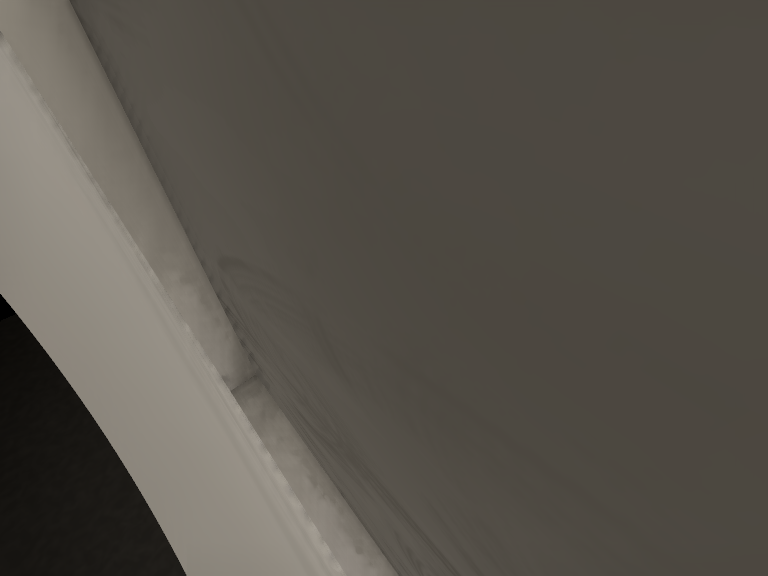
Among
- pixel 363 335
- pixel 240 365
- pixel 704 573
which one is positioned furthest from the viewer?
pixel 240 365

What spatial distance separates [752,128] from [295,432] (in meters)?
2.039

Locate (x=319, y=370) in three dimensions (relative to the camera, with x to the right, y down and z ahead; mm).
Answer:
(-131, 167, 742)

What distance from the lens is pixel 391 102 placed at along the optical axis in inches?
8.62

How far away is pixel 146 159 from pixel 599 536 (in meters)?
1.413

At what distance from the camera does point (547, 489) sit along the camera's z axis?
11.64 inches

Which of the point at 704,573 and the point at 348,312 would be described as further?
the point at 348,312

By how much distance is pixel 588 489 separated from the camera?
254 mm

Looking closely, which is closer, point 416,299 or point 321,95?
point 321,95

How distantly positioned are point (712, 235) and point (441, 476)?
443 mm

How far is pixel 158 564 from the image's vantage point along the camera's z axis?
5.026ft

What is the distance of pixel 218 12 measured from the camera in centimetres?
33.1

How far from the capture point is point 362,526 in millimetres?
1610

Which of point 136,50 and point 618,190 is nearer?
point 618,190

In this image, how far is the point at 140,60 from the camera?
634 millimetres

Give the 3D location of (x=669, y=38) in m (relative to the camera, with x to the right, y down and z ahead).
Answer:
(0.088, -0.077, 0.113)

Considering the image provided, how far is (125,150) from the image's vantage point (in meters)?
1.118

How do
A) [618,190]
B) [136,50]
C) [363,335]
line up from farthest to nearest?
[136,50] → [363,335] → [618,190]

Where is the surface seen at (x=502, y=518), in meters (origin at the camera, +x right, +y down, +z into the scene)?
(0.127, 0.248, 0.394)

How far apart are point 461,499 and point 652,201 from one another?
44.4 cm

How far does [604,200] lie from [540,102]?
0.160 ft

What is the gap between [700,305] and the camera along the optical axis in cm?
14.3

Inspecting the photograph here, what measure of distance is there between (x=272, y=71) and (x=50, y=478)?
2370mm
